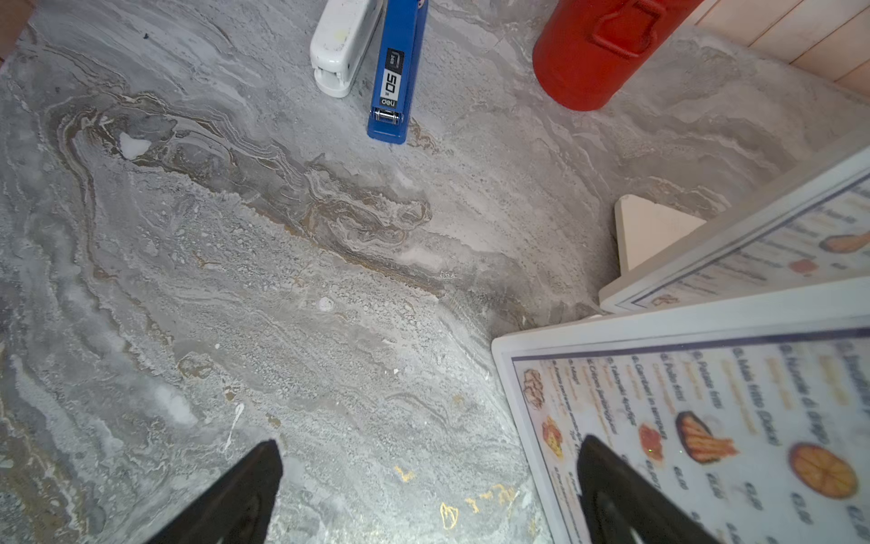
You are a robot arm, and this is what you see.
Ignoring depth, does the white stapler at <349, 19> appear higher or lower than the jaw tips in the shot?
The white stapler at <349, 19> is higher in the shot.
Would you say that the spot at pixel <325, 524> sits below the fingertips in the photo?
Yes.
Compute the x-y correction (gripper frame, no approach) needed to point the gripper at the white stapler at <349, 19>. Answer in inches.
In gripper coordinates, pointing the fingers straight at the white stapler at <349, 19> calls for a shift of 2.3 in left and 5.8 in up.
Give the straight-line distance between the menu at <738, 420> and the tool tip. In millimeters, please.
The distance separating the menu at <738, 420> from the fingertips is 114 mm.
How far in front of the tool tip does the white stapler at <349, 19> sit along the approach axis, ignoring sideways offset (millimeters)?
The approach-axis offset between the TCP and the white stapler at <349, 19> is 221 mm.
